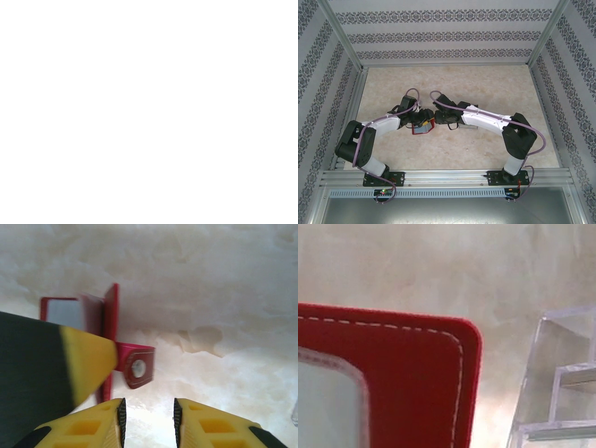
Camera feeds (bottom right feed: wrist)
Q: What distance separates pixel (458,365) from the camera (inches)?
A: 3.3 inches.
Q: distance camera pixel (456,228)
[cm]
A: 17.8 centimetres.
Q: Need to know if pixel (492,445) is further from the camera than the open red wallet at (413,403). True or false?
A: True.
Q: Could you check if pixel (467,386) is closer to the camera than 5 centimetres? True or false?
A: False.
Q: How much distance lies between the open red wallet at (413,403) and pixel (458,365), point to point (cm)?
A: 1.2 centimetres.
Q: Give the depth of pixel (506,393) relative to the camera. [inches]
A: 9.1 inches.
